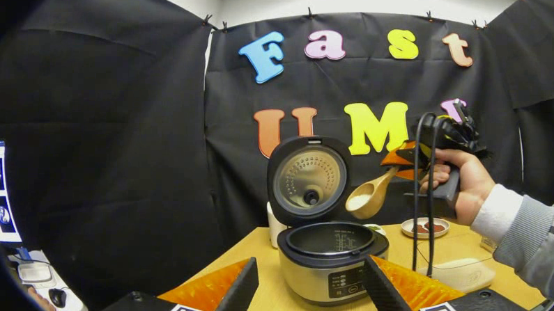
**Question:** Who's closer to the camera, pixel (472, 252) or pixel (145, 206)? Return JSON.
**Answer:** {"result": "pixel (472, 252)"}

**Question:** Need depth of pixel (254, 90) from the camera. I need it in centimeters. Return JSON.
**Answer:** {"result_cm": 116.0}

**Question:** Depth estimate for pixel (291, 198), please. I need it in centimeters. Return JSON.
**Answer:** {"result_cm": 53.4}

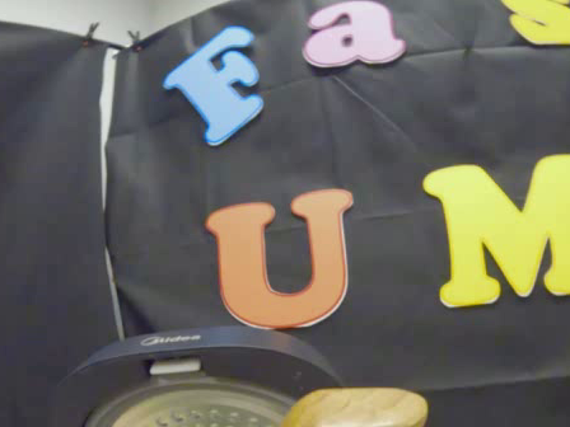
**Question:** Who's closer to the camera, pixel (479, 286) or pixel (134, 395)? Return JSON.
**Answer:** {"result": "pixel (134, 395)"}

**Question:** Need depth of pixel (551, 374) from the camera. I need it in centimeters. Return JSON.
**Answer:** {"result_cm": 57.8}

**Question:** Depth estimate for pixel (115, 270), please. I need it in centimeters. Return JSON.
**Answer:** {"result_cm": 88.5}

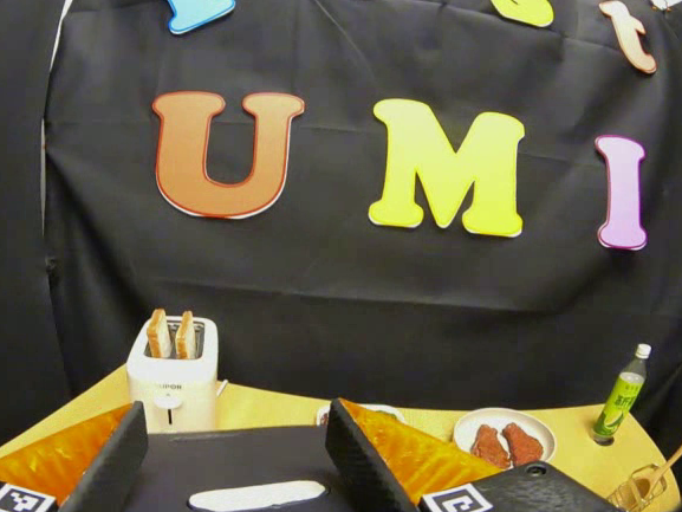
**Question:** Need depth of pixel (270, 141) from the camera. I need it in centimeters. Return JSON.
**Answer:** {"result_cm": 72.0}

**Question:** Depth estimate for pixel (356, 298), please. I need it in centimeters. Return JSON.
**Answer:** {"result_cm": 77.5}

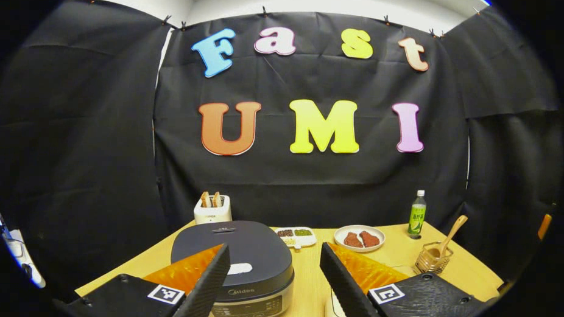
**Question:** Need depth of pixel (326, 202) from the camera. I need it in centimeters. Return JSON.
**Answer:** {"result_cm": 93.2}

**Question:** Depth estimate for pixel (292, 138), please. I need it in centimeters. Return JSON.
**Answer:** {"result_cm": 94.0}

